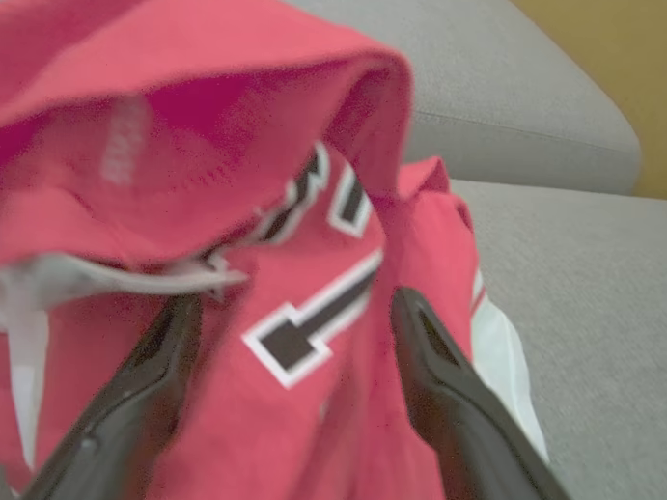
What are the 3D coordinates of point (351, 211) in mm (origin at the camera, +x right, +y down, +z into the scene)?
(5, -9, 122)

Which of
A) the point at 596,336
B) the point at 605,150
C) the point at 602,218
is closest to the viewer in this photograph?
the point at 596,336

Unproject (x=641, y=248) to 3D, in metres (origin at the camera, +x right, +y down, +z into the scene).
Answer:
(0.273, -0.002, 0.454)

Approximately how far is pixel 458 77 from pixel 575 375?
0.39m

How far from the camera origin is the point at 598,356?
12.63 inches

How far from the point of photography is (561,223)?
431 millimetres

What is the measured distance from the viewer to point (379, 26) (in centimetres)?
58.2

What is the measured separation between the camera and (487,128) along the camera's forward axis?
0.55 metres

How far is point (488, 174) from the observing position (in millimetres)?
597

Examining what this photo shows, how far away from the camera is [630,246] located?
45.0 cm

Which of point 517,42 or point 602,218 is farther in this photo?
point 517,42

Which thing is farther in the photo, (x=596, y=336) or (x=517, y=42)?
(x=517, y=42)

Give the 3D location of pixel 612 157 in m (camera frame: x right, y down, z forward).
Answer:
(0.384, -0.128, 0.697)

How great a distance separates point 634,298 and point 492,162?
247 mm

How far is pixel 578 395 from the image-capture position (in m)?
0.29

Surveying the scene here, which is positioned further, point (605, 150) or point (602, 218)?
point (605, 150)

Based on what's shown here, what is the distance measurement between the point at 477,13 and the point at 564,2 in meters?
0.22

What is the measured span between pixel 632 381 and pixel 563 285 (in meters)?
0.07

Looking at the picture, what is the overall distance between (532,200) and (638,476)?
0.24m

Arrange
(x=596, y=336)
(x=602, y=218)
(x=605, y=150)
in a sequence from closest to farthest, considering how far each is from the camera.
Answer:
(x=596, y=336) < (x=602, y=218) < (x=605, y=150)

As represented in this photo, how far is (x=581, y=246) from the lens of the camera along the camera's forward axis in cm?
41.4

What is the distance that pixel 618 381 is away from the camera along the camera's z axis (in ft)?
1.02

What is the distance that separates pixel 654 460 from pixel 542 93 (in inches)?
20.05
